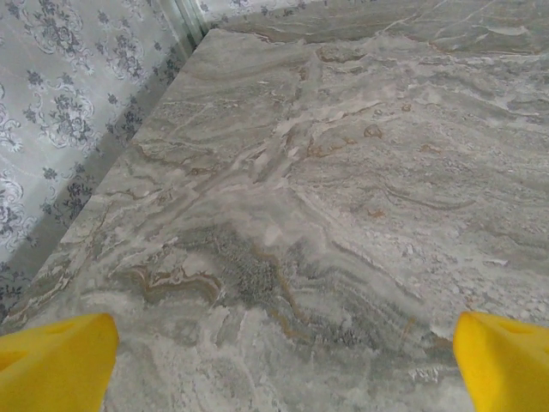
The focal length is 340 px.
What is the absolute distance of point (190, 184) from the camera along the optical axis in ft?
0.883

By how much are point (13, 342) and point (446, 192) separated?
20.6cm

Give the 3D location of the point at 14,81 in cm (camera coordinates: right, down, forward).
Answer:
(-23.0, -10.8, 29.0)

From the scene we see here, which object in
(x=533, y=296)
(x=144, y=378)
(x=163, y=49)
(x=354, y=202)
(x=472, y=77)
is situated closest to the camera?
(x=533, y=296)

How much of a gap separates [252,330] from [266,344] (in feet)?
0.036

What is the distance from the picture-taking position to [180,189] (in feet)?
0.881

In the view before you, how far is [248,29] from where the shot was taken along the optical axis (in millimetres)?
422

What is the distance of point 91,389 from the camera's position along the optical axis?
8.3cm

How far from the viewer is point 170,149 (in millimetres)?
306

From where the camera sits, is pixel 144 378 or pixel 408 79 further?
pixel 408 79

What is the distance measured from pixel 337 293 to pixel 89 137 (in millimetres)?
321

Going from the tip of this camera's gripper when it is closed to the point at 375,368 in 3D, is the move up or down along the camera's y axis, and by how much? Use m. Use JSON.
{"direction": "down", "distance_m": 0.039}

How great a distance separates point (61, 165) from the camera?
0.332 meters

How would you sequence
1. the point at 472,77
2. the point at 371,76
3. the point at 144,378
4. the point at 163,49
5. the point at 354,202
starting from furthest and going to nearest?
the point at 163,49
the point at 371,76
the point at 472,77
the point at 354,202
the point at 144,378

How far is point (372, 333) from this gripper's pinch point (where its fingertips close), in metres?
0.087

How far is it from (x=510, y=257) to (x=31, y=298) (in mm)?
306

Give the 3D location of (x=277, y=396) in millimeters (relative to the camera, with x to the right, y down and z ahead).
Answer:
(-1, 89, 158)

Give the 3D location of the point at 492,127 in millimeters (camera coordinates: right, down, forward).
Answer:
(142, -52, 220)

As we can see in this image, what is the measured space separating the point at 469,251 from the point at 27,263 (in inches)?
13.98

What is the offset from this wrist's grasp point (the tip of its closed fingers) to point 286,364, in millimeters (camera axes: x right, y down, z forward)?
(3, 43, 72)

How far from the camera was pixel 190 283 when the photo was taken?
0.210 metres

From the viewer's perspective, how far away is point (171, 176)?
0.925 feet

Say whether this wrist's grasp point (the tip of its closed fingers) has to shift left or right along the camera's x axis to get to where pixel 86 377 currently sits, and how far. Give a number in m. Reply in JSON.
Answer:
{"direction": "left", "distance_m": 0.048}

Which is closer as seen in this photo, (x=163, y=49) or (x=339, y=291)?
(x=339, y=291)

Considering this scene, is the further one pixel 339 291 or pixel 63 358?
pixel 339 291

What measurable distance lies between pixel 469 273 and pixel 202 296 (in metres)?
0.148

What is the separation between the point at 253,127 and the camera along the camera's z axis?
0.292 m
